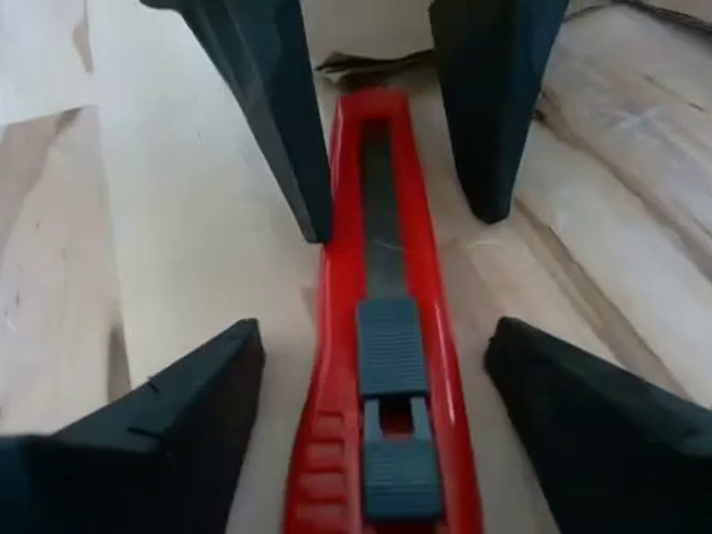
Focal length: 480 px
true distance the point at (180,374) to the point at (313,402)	3cm
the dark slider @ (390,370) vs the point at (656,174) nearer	the dark slider @ (390,370)
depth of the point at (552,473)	9cm
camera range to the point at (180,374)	8cm
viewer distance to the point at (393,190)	13cm
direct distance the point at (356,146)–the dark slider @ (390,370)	7cm
